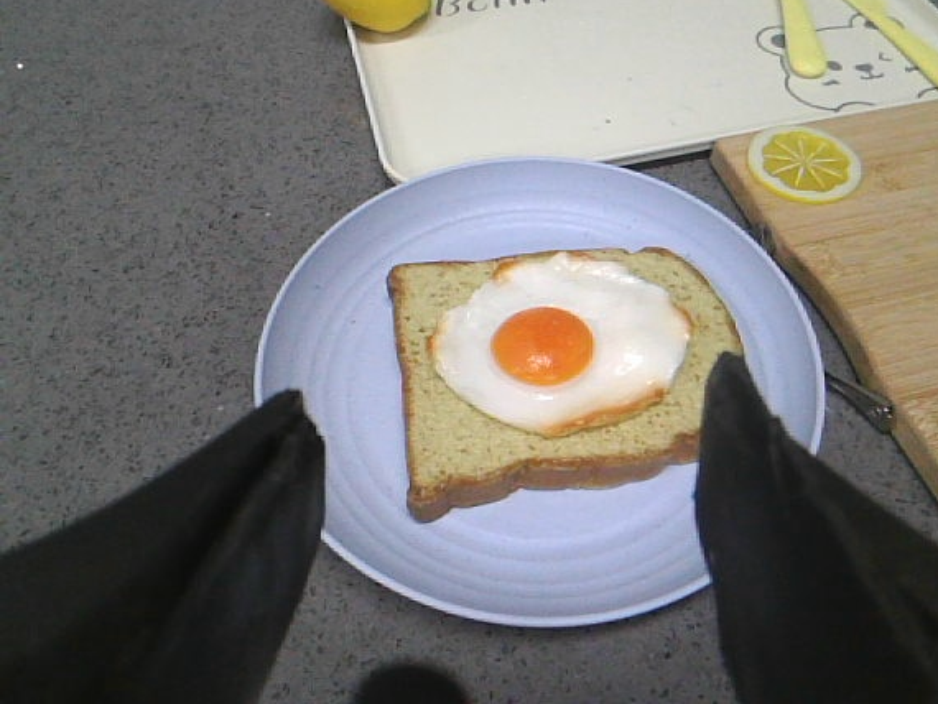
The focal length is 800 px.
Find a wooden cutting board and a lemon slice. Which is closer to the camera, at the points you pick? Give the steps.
Wooden cutting board: at (927, 268), depth ~ 37.4 cm
Lemon slice: at (807, 165), depth ~ 41.6 cm
Depths: 37.4 < 41.6
Answer: wooden cutting board
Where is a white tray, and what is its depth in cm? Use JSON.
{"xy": [631, 55], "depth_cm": 51.4}
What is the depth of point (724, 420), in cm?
10.8
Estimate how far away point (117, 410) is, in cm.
33.7
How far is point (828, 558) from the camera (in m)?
0.080
